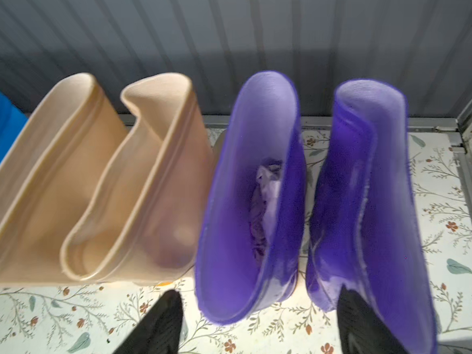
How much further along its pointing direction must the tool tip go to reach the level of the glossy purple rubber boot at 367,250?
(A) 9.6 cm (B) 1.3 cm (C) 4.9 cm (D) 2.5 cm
C
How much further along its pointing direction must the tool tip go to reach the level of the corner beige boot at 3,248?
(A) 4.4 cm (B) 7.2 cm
B
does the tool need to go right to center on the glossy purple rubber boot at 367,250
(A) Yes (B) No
A
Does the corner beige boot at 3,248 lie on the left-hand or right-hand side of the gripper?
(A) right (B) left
B
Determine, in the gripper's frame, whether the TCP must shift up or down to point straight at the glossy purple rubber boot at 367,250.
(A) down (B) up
A
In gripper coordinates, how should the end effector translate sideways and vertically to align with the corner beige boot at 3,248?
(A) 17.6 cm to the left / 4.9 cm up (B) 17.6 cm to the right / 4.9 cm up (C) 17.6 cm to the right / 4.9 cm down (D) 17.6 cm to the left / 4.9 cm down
D
